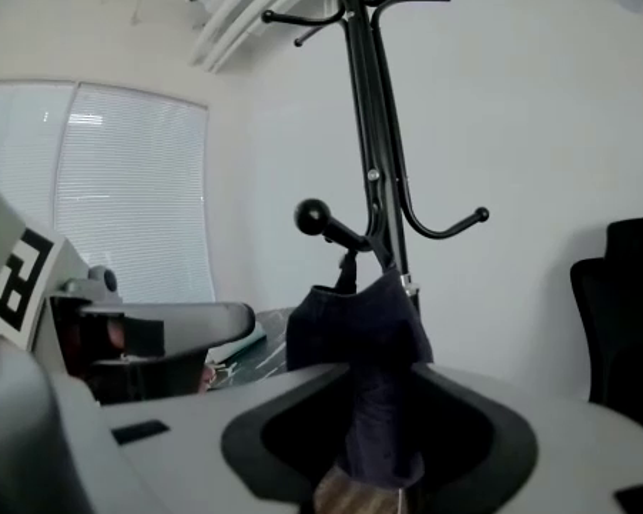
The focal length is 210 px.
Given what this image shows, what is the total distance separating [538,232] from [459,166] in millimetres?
371

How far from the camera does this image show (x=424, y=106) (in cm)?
71.1

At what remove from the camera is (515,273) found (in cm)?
55.3

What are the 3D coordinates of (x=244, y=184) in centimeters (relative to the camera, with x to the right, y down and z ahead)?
(-60.8, -54.9, 164.1)

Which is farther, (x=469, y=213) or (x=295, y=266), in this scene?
(x=295, y=266)

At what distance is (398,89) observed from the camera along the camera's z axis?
777mm

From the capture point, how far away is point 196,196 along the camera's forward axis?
157.9 cm

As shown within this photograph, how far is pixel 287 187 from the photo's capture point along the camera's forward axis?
4.376ft

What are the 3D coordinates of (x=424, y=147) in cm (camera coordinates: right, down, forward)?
(39.1, -44.2, 73.5)

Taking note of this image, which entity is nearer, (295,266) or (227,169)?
(295,266)

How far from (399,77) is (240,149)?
4.471ft

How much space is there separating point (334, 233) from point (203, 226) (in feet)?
5.72

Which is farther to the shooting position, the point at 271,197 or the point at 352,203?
the point at 271,197

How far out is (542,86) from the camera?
0.39 m

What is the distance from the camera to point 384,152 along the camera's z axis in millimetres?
208

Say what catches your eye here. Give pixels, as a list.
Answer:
- cap (365, 366)

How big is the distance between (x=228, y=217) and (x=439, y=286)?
61.67 inches

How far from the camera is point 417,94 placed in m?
0.72
